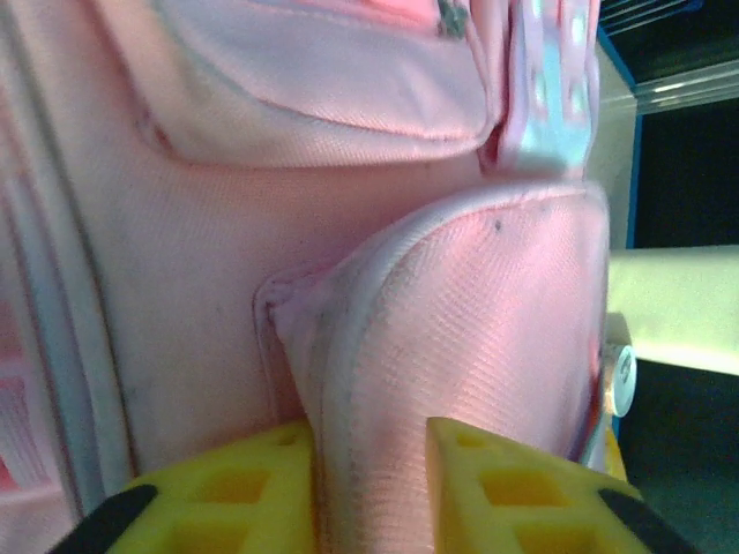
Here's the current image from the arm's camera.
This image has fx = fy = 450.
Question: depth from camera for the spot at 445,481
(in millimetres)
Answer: About 68 millimetres from the camera.

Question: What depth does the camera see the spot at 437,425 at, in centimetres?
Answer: That's 8.5 centimetres.

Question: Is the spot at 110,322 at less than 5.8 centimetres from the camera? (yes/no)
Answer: no

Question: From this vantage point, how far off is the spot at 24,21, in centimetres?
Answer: The spot at 24,21 sits about 6.6 centimetres away.

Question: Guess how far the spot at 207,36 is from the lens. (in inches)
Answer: Its depth is about 2.9 inches.

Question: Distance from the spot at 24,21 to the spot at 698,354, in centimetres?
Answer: Looks like 55.0 centimetres.

